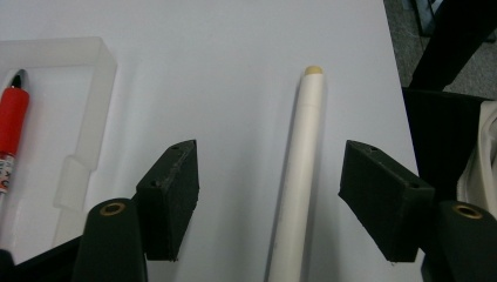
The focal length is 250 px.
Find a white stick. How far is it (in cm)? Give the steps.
Pixel: (294, 208)
Opposite edges: (286, 173), (312, 177)
Size in the image = sqrt((312 - 286)**2 + (177 - 173)**2) = 26 px
Physical size ~ 1.2 cm
Distance = focal length * physical size / size in the image = 250 * 1.2 / 26 = 11.5 cm
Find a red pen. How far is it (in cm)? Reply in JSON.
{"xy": [14, 101], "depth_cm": 13.6}
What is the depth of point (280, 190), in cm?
12.4
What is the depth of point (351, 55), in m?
0.160
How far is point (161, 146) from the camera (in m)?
0.135
